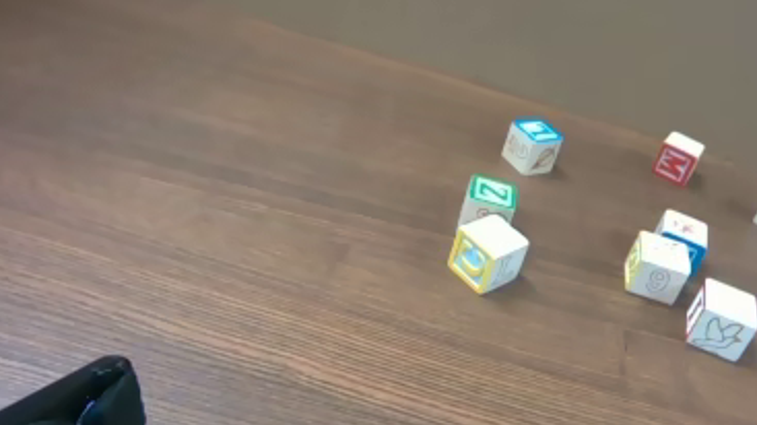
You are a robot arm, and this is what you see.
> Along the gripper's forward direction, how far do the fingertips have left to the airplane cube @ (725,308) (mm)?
229 millimeters.
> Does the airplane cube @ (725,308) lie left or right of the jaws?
Right.
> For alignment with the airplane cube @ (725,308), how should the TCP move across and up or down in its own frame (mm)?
Right 142 millimeters / down 171 millimeters.
